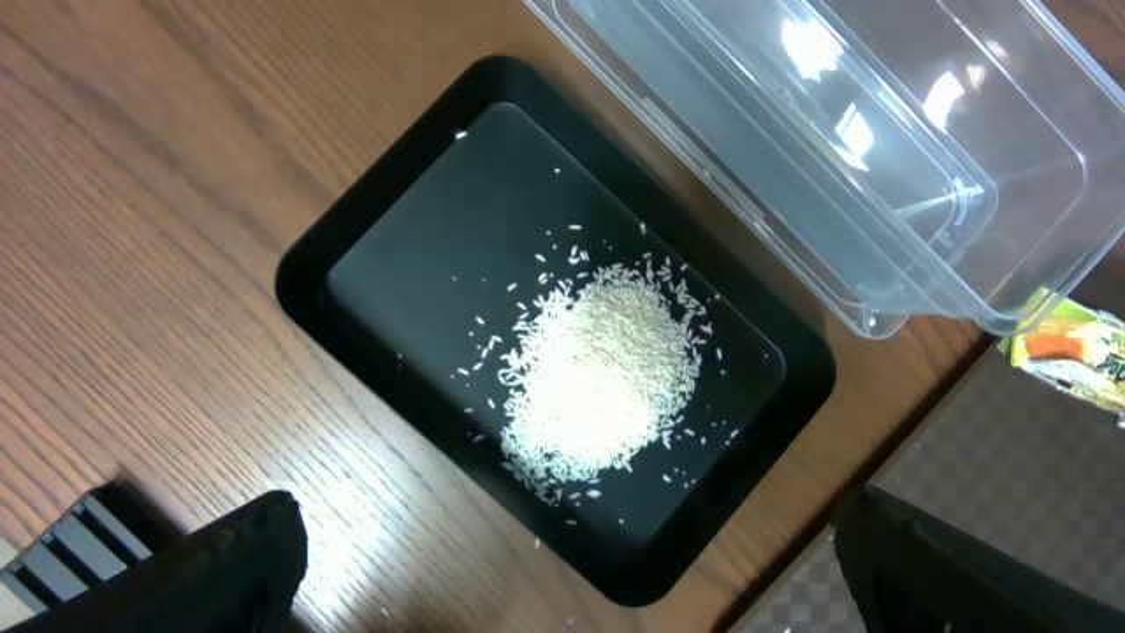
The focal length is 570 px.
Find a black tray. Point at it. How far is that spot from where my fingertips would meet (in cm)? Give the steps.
Where the fingertips would meet: pixel (561, 520), depth: about 9.5 cm
Black tray: pixel (501, 173), depth: about 34.8 cm
Forward = object depth - fingertip depth = 34.8 - 9.5 = 25.3 cm
Right of the fingertips: about -3.9 cm
Down from the fingertips: about -12.2 cm
Straight-line distance = sqrt(forward^2 + right^2 + down^2) = sqrt(25.3^2 + (-3.9)^2 + (-12.2)^2) = 28.4 cm
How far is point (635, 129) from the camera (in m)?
0.36
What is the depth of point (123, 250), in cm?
32.7
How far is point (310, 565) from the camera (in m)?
0.33
